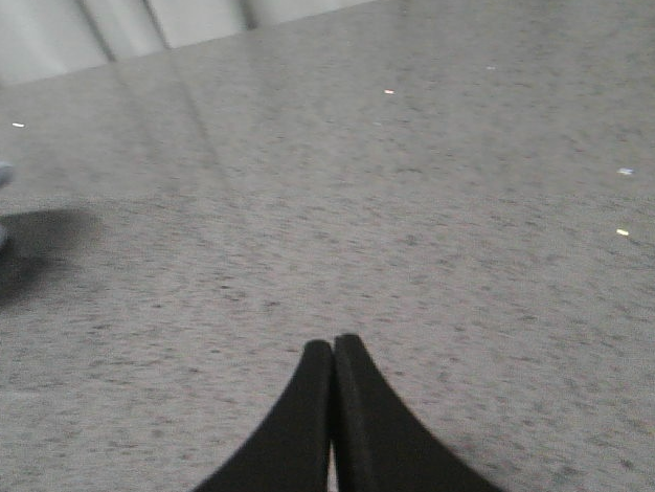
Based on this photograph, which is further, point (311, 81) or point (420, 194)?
point (311, 81)

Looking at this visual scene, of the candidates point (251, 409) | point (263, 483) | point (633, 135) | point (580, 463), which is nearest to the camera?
point (263, 483)

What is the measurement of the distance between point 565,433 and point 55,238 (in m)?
0.33

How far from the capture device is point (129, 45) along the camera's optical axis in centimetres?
59.1

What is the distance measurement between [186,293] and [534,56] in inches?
11.25

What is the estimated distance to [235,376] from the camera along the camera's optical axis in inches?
9.06

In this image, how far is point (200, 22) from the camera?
56.3 centimetres

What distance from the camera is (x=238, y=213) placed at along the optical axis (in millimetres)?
320

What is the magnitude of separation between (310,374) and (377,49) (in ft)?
1.30

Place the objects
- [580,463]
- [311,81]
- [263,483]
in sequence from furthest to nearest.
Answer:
[311,81] → [580,463] → [263,483]

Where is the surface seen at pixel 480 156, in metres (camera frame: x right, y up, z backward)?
(0.089, 0.052, -0.297)

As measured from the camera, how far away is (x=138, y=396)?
23.7 centimetres

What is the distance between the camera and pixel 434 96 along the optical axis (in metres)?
0.36

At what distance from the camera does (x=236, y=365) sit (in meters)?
0.23

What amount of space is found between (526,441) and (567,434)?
14 millimetres

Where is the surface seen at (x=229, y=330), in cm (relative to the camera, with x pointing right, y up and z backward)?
(-4.8, -4.1, -25.1)

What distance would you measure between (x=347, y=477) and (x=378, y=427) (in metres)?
0.02

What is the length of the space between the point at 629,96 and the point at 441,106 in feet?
0.36

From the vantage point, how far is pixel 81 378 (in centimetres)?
25.4

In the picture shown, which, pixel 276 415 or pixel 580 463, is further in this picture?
pixel 580 463

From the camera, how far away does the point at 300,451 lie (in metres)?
0.07

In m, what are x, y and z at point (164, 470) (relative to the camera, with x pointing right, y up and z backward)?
(-0.064, -0.088, -0.206)

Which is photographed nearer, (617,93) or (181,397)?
(181,397)
